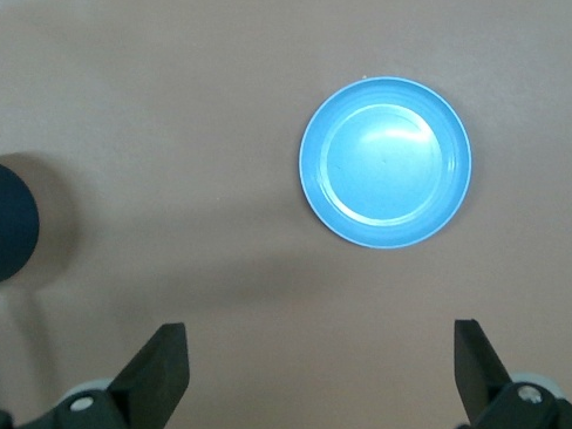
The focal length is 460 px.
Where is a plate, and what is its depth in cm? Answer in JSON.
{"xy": [386, 158], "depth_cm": 53.9}
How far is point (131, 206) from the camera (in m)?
0.55
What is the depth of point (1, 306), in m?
0.56
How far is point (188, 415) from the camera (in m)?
0.56
